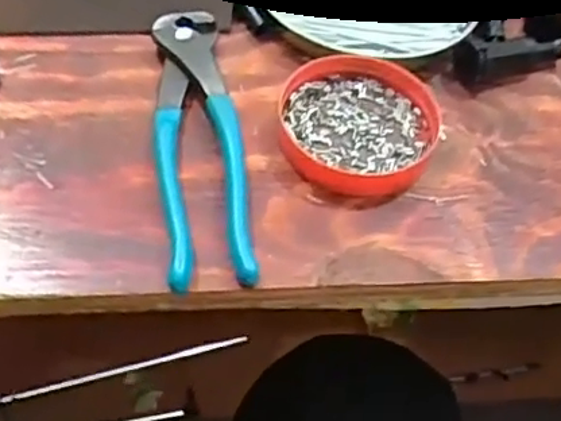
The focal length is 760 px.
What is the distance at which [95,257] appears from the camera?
33.7cm

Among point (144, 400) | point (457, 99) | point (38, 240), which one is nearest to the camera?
point (38, 240)

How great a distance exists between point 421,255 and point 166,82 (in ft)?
0.52

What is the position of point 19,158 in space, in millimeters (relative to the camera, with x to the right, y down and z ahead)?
(-123, -24, 361)

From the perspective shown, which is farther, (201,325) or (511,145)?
(201,325)

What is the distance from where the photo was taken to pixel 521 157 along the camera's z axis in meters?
0.39

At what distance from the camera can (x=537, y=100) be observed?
16.58 inches

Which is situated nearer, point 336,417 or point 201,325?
point 336,417

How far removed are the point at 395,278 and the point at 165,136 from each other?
0.418 ft

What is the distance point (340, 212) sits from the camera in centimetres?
35.9

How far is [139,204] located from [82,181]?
1.17 inches

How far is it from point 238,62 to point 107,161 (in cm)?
9.6

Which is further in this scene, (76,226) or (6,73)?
(6,73)

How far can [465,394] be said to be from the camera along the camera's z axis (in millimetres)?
1166

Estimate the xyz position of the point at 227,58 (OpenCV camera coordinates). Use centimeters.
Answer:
(-2.9, -8.3, 41.6)

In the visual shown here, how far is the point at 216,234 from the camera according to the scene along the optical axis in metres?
0.35

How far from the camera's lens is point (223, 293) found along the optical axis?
331 millimetres

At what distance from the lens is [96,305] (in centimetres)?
32.8

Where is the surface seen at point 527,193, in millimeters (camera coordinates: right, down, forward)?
(125, -8, 379)

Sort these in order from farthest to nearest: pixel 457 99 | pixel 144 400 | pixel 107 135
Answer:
1. pixel 144 400
2. pixel 457 99
3. pixel 107 135

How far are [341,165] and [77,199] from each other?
4.97 inches

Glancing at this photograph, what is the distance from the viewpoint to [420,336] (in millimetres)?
1230

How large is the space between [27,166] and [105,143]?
0.04m
